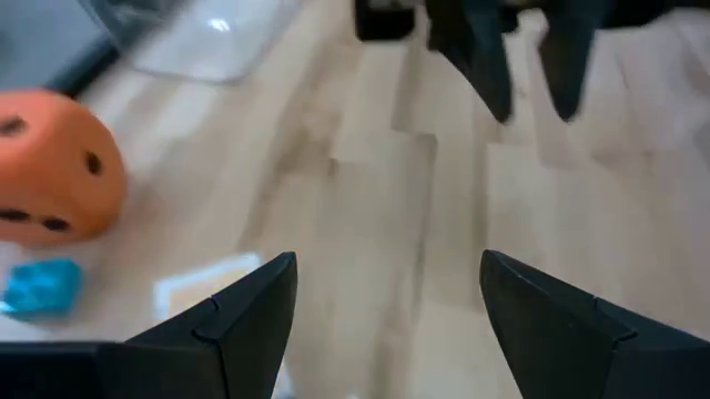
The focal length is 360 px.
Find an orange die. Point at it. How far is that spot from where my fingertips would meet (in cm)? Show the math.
Where the fingertips would meet: pixel (391, 265), depth ≈ 11.0 cm
Orange die: pixel (62, 173), depth ≈ 22.8 cm
Ahead = object depth - fingertip depth = 22.8 - 11.0 = 11.8 cm
Right of the fingertips ≈ -20.0 cm
Down from the fingertips ≈ -3.8 cm
Total distance = √(ahead² + right² + down²) = √(11.8² + (-20.0)² + (-3.8)²) = 23.5 cm
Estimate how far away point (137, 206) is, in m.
0.28
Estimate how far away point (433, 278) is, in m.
0.24
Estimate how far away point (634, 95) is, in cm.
34.6
